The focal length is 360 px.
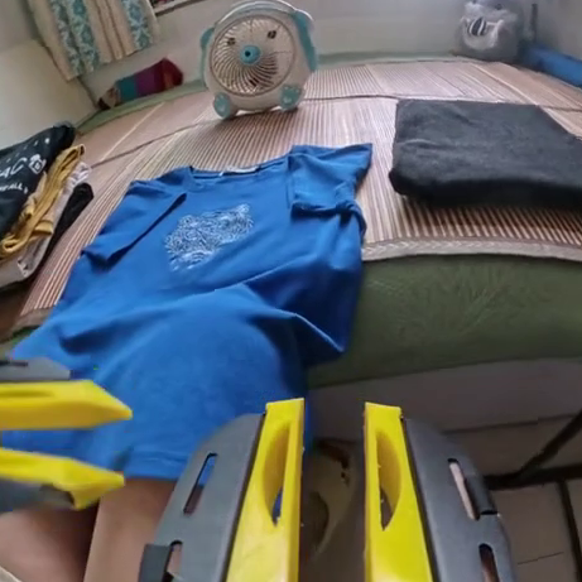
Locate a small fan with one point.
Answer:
(254, 57)

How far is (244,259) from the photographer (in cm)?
45.4

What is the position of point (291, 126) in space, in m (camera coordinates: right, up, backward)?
(-0.008, 0.374, -0.799)

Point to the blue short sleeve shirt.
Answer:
(222, 297)

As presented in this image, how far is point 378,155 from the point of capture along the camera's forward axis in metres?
0.594

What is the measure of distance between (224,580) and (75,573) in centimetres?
32.5

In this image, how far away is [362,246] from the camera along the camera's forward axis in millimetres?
423

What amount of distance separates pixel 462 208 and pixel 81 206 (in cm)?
75.2

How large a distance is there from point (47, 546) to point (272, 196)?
526mm

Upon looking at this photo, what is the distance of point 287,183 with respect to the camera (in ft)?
1.874

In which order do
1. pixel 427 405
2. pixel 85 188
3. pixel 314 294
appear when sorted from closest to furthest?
pixel 314 294, pixel 427 405, pixel 85 188

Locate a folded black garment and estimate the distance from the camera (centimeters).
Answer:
(500, 152), 47.8 centimeters

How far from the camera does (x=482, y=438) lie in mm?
672

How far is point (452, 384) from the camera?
0.565 meters

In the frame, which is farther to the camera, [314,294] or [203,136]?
[203,136]

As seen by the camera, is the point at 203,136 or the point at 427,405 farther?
the point at 203,136

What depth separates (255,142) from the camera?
76.3cm

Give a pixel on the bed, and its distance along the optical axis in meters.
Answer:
(513, 234), 0.392 meters

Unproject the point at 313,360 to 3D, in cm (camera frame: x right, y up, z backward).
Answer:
(2.5, -7.5, -38.9)

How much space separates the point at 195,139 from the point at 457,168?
66.3cm

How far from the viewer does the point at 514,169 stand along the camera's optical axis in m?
0.428
